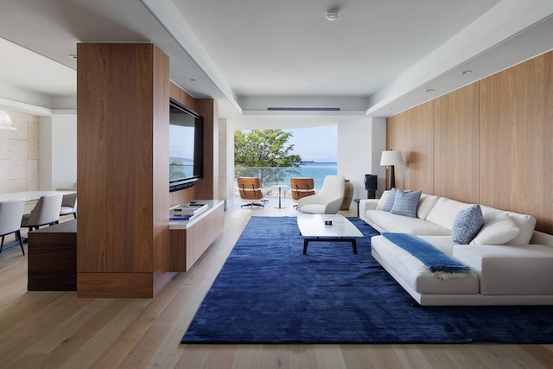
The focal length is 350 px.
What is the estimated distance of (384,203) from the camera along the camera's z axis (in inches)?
248

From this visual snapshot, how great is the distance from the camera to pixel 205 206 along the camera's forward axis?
4688 millimetres

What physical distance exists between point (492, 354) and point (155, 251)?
271 cm

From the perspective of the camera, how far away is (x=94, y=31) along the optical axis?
2881 mm

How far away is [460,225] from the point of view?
3.65 meters

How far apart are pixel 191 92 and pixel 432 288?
14.2 feet

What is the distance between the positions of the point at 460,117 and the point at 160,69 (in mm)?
4082

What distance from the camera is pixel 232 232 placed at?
5969mm

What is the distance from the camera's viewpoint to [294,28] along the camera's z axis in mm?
3959

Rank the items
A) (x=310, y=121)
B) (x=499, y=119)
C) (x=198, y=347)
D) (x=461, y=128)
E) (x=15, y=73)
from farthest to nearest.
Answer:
(x=310, y=121), (x=15, y=73), (x=461, y=128), (x=499, y=119), (x=198, y=347)

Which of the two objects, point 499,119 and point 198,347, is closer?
point 198,347

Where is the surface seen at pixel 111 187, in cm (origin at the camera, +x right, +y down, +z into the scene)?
(-150, 2, 316)

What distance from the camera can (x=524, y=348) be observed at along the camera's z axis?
88.3 inches

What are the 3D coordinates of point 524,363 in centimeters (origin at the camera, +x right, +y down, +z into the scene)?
(147, 106, 208)

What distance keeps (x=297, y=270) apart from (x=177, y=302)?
4.47 feet

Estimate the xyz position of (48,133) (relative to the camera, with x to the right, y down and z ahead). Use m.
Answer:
(-5.31, -1.19, 8.15)

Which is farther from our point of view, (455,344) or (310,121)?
(310,121)

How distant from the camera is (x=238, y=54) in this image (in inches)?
196

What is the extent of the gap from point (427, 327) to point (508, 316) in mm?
717

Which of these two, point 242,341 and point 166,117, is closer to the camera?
point 242,341

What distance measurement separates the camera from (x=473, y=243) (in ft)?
11.3

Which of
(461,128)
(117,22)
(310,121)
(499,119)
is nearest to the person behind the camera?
(117,22)

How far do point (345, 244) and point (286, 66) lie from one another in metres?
2.94
